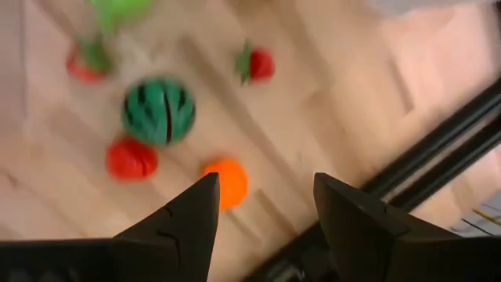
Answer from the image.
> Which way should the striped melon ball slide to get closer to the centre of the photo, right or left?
right
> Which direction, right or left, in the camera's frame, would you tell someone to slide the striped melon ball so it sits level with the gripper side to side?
right
